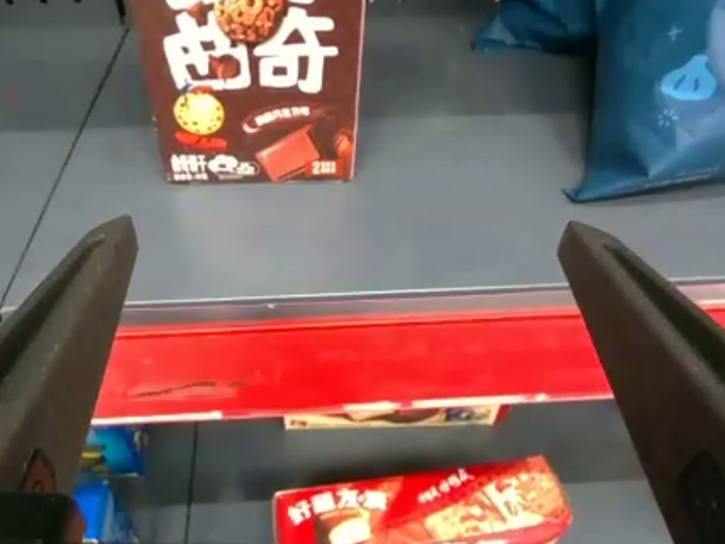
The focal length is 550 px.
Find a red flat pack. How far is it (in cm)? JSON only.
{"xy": [417, 500], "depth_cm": 46.4}
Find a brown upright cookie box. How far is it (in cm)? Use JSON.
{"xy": [248, 51], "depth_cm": 22.1}
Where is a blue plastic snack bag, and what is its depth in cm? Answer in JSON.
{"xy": [722, 66], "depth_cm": 22.0}
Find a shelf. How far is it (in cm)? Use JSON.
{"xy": [332, 365], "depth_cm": 21.0}
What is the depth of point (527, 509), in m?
0.46
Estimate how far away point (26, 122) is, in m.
0.31
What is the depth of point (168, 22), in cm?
21.0
